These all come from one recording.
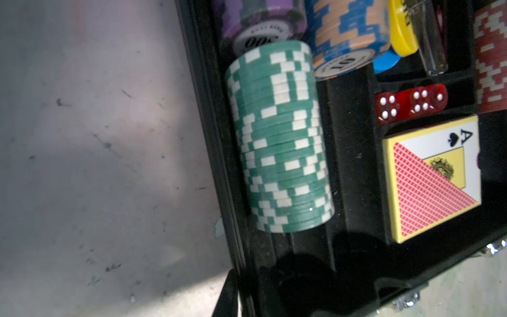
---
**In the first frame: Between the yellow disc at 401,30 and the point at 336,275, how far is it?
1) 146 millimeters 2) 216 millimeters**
1) 146 millimeters

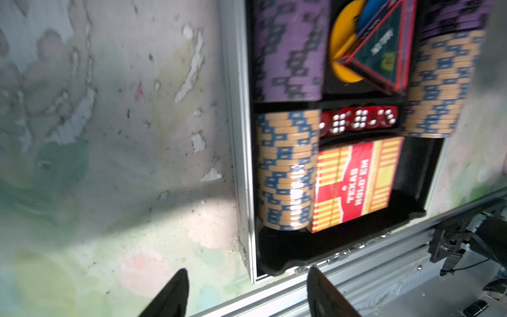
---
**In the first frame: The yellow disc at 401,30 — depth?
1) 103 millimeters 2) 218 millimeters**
1) 103 millimeters

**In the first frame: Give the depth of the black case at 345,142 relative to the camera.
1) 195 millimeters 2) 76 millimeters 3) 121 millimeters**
3) 121 millimeters

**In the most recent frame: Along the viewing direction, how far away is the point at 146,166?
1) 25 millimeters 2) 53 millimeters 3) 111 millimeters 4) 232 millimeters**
3) 111 millimeters

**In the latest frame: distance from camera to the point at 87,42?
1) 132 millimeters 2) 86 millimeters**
2) 86 millimeters

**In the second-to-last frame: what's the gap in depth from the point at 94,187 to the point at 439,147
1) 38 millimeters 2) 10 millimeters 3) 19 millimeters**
1) 38 millimeters

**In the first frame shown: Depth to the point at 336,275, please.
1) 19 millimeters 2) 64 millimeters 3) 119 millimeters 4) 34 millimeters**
3) 119 millimeters

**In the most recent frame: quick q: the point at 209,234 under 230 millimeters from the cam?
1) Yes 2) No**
1) Yes

